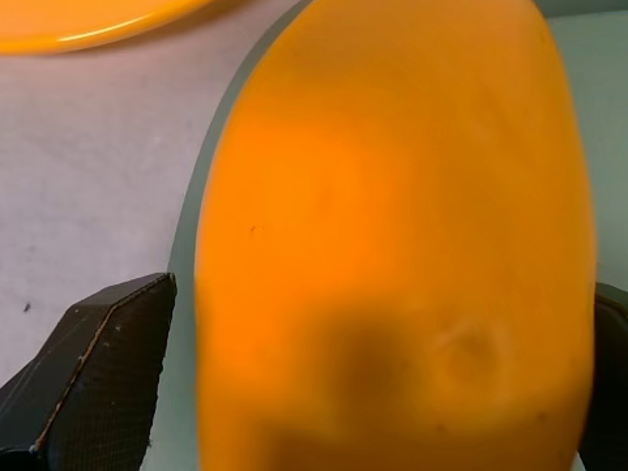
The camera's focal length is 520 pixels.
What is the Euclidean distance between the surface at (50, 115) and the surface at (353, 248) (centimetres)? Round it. 12
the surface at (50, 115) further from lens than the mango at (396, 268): yes
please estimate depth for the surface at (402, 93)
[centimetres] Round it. 7
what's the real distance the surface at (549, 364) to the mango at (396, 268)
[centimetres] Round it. 2
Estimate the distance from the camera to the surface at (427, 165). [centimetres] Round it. 7
